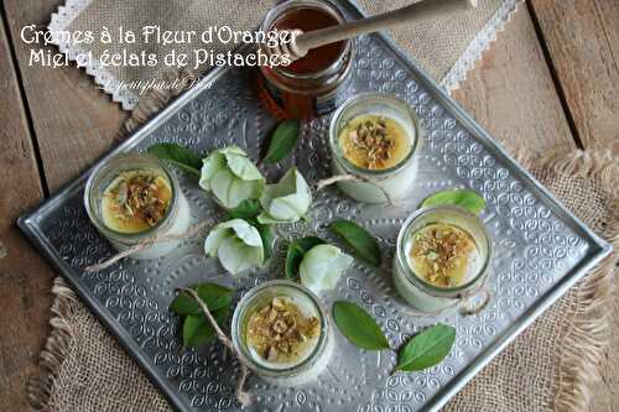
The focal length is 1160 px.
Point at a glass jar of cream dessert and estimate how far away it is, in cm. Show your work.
Pixel: (375, 146)
Edge pixels: (372, 93), (379, 202)
Apparent span = sqrt((379 - 372)^2 + (202 - 93)^2) = 109 px
Physical span: about 8.5 cm
Distance = focal length * physical span / apparent span = 1160 * 8.5 / 109 = 90.5 cm
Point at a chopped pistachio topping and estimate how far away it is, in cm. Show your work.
Pixel: (281, 330)
Edge pixels: (246, 332), (320, 330)
Apparent span = sqrt((320 - 246)^2 + (332 - 330)^2) = 74 px
Physical span: about 5.5 cm
Distance = focal length * physical span / apparent span = 1160 * 5.5 / 74 = 86.2 cm
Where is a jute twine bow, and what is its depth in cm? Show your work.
Pixel: (227, 344)
Edge pixels: (185, 287), (251, 401)
Apparent span = sqrt((251 - 185)^2 + (401 - 287)^2) = 132 px
Physical span: about 10.0 cm
Distance = focal length * physical span / apparent span = 1160 * 10.0 / 132 = 87.9 cm
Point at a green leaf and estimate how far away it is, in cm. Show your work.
Pixel: (456, 199)
Edge pixels: (425, 198), (484, 202)
Apparent span = sqrt((484 - 425)^2 + (202 - 198)^2) = 59 px
Physical span: about 4.7 cm
Distance = focal length * physical span / apparent span = 1160 * 4.7 / 59 = 92.4 cm
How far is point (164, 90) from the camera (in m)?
0.968
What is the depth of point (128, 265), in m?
0.927
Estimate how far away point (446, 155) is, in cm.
93.7
